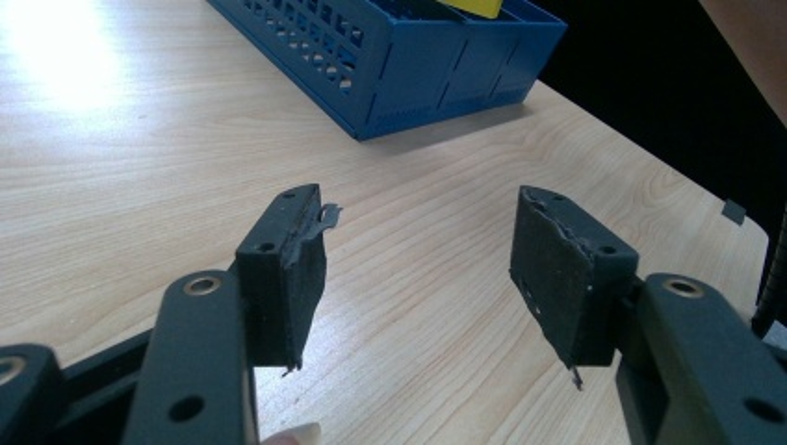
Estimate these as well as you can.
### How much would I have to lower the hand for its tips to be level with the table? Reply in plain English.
I'd estimate 3.8 in.

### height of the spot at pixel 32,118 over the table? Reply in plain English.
Its height is 0.0 in.

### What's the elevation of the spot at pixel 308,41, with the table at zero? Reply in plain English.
Its height is 1.5 in.

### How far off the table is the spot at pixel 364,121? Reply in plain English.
It's 0.7 in up.

